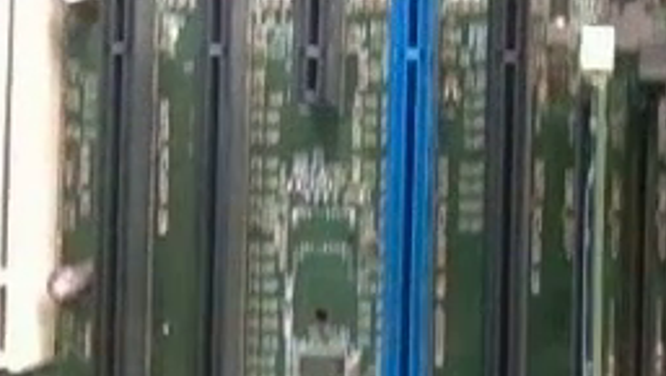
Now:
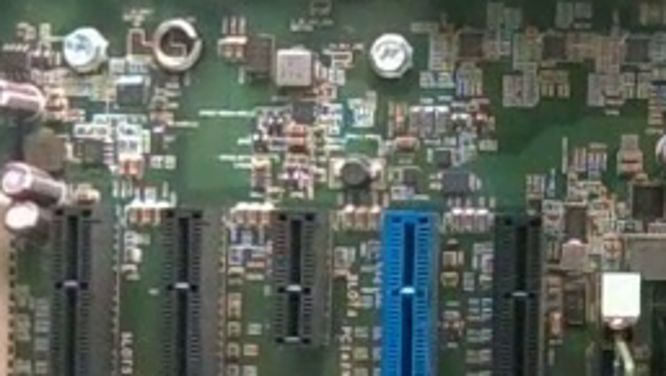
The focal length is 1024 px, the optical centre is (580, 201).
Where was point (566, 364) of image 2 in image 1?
[551, 131]
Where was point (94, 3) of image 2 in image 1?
out of view
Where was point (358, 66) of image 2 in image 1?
out of view
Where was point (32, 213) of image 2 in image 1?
out of view
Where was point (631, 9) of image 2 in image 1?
out of view
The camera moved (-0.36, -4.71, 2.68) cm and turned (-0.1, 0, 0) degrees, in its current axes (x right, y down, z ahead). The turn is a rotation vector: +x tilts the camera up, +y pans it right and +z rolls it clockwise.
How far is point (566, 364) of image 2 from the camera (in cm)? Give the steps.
Match in image 1: (551, 131)
Lens distortion: small
Corrected for the turn = (551, 131) rotated by (0.1, 0, 0) degrees = (551, 129)
Shift in y = 129 − 364 = -235 px
Pixels from centre = 129 − 201 = -72 px
Depth = (focal length × move down − pixels from centre × move ahead) / shift = (1024 × (-4.71) − (-72) × 2.68) / (-235) = (-4823.04 − (-192.96)) / (-235) = -4630.08 / (-235) = 19.7 cm
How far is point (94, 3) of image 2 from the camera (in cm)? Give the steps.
Match in image 1: out of view, so can't triangulate
Estimated depth ≈ 19.6 cm
